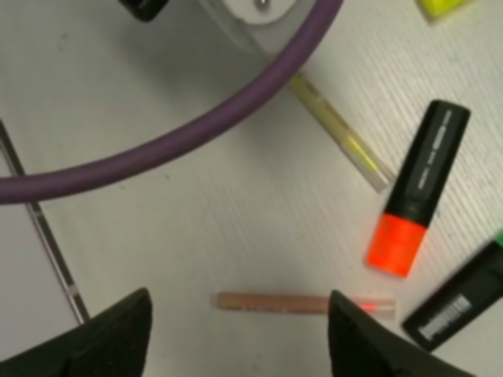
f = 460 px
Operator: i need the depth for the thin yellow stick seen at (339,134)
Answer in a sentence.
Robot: The camera sees the thin yellow stick seen at (339,134) at a depth of 28.3 cm.
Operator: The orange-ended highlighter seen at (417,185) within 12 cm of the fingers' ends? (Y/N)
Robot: N
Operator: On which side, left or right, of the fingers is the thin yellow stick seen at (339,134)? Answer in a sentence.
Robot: To center on the thin yellow stick seen at (339,134), the arm must translate right.
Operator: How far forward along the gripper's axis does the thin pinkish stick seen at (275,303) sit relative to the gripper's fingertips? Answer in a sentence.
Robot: The remaining forward travel before the fingers are even with the thin pinkish stick seen at (275,303) is 7.9 cm.
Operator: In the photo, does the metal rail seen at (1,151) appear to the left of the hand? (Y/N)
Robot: Y
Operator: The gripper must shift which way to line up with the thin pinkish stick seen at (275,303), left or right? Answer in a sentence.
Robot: To reach the thin pinkish stick seen at (275,303), the hand has to go right.
